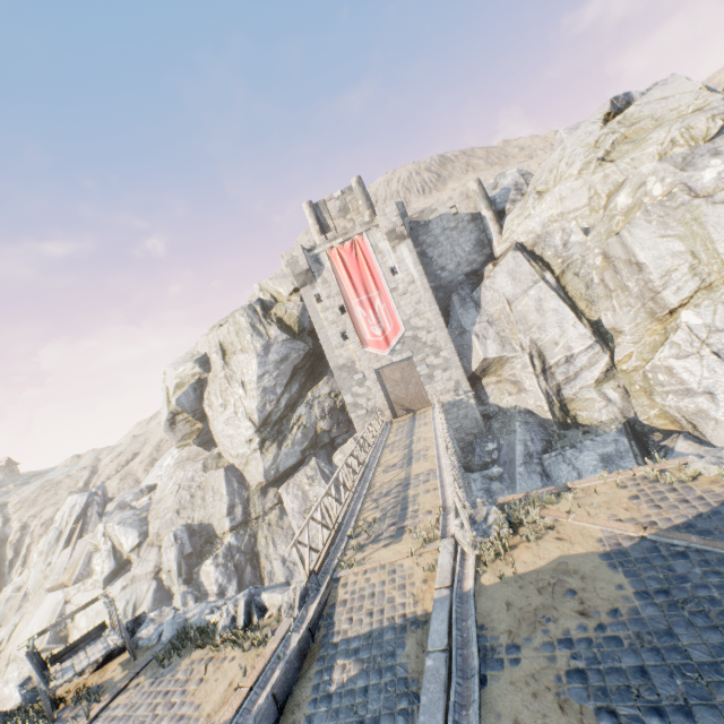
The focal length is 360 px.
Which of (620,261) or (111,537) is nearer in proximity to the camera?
(620,261)

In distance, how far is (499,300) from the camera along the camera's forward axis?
85.0ft

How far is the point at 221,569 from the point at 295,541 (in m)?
20.9

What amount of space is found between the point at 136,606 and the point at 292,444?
49.8ft

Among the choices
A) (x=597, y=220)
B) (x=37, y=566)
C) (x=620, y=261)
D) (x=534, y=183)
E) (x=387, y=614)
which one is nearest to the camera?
(x=387, y=614)

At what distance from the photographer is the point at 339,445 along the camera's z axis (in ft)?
97.0

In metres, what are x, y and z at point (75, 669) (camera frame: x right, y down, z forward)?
(-6.75, 7.23, 8.52)

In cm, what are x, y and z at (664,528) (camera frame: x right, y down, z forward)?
(555, 306, 664)

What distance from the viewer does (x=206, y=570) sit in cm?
2575

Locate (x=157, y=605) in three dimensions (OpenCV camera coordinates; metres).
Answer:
(-13.94, 16.65, 24.72)

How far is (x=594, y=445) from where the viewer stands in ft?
64.5

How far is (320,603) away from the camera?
846 cm

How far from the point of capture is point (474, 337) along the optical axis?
26.2 metres

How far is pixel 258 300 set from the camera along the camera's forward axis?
31688 mm

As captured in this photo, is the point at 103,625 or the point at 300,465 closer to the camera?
the point at 103,625

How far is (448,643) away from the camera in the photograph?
19.3ft

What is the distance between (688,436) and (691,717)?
17596 millimetres

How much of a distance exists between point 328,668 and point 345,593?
1692 mm

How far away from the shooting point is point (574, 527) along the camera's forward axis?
7.64 meters

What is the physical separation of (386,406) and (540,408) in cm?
1035

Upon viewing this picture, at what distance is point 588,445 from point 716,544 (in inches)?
615

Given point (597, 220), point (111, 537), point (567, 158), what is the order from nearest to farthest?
point (597, 220) < point (567, 158) < point (111, 537)
